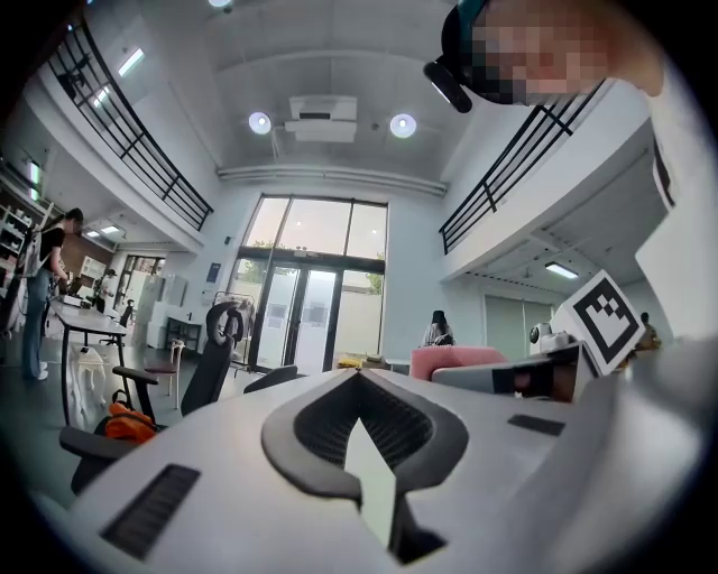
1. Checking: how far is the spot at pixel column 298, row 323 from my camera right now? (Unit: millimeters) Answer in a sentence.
The spot at pixel column 298, row 323 appears at a camera distance of 3407 mm.
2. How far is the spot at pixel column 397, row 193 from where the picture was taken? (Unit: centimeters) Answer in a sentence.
From the lens, the spot at pixel column 397, row 193 is about 415.9 cm away.
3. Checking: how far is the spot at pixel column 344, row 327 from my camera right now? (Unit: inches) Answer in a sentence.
From the viewpoint of this photo, the spot at pixel column 344, row 327 is 136.6 in away.
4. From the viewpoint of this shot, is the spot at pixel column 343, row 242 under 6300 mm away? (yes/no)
yes
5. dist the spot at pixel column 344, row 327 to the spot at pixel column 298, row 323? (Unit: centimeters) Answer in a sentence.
The distance of the spot at pixel column 344, row 327 from the spot at pixel column 298, row 323 is about 96.3 cm.
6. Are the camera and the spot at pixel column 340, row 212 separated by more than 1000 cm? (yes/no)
no
